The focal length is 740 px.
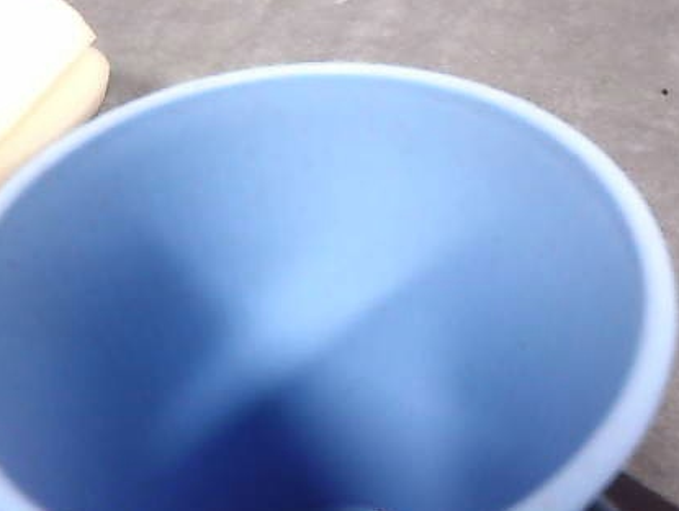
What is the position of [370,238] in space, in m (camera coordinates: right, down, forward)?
(0.005, -0.003, 0.119)

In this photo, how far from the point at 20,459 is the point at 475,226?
0.220ft

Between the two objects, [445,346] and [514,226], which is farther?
[445,346]

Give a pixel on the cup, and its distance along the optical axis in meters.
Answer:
(293, 349), 0.132 meters

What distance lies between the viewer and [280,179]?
114 mm

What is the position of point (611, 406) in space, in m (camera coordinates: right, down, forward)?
(0.025, 0.014, 0.068)

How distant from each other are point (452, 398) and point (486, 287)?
2.6cm

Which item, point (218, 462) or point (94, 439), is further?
point (218, 462)

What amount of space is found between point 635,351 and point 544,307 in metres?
0.030

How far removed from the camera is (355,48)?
11.82 inches

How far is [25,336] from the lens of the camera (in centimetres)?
8.8

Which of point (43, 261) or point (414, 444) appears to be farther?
point (414, 444)

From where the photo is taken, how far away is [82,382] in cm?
10.0

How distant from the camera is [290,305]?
127mm

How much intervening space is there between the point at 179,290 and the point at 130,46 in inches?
8.58

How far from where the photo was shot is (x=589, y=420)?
0.081m

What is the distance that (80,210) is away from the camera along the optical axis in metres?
0.097

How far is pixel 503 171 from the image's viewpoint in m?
0.100
